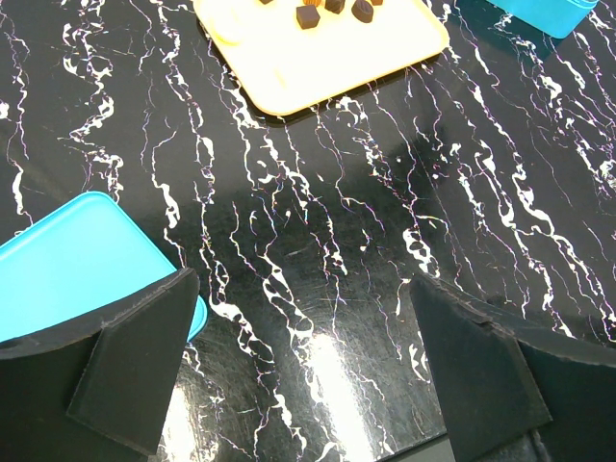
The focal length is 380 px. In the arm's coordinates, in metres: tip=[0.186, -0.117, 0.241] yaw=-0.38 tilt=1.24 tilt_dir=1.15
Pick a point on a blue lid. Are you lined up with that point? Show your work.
Blue lid: at (82, 259)
Where the gripper would land, going straight down: (273, 340)
Gap right in the picture ≈ -0.191 m
Gap up in the picture ≈ 0.070 m
Picture right, in the arm's axes = (cos(yaw), sin(yaw)) = (cos(-0.38), sin(-0.38)) = (0.929, -0.371)
Picture up, in the arm's axes = (-sin(yaw), cos(yaw)) = (0.371, 0.929)
Move = gap right * picture right + gap up * picture up = -0.191 * (0.929, -0.371) + 0.070 * (0.371, 0.929) = (-0.151, 0.136) m
New position = tip + move = (0.186, -0.117) + (-0.151, 0.136) = (0.035, 0.019) m
Length of the move = sqrt((-0.151)^2 + 0.136^2) = 0.203 m
Lined up (within 0.02 m)? 0.203 >= 0.02, so no
